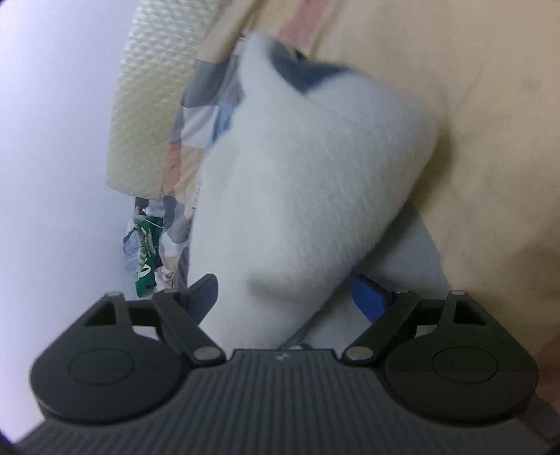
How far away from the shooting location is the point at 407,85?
151mm

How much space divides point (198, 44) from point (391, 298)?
120.8 centimetres

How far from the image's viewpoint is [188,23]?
0.829 meters

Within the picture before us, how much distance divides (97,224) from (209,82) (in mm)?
1399

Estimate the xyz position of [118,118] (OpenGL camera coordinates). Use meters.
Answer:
(-0.828, 0.488, -1.025)

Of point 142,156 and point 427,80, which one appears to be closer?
point 427,80

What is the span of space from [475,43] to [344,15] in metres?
0.188

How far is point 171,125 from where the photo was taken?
111.9 centimetres

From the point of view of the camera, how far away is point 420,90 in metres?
0.141

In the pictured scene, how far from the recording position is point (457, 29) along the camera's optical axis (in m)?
0.109

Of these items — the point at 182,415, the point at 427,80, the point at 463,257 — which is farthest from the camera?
the point at 427,80

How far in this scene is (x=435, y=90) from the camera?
0.131 meters

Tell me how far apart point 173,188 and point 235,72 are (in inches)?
21.47

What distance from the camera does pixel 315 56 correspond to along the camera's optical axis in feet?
0.913

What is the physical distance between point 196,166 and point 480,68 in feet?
2.941

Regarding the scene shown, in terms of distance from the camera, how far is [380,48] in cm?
17.1

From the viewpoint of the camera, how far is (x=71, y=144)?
1074 millimetres

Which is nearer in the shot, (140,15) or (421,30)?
(421,30)

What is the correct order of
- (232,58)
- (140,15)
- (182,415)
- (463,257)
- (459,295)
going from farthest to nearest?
(140,15) > (232,58) > (463,257) > (459,295) > (182,415)

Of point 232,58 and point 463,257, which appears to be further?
point 232,58

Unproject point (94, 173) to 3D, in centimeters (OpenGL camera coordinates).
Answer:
(-114.4, 25.6, -123.5)

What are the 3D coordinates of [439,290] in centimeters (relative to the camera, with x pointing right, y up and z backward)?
(8.5, -4.1, -12.1)

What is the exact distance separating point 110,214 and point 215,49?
1357 millimetres
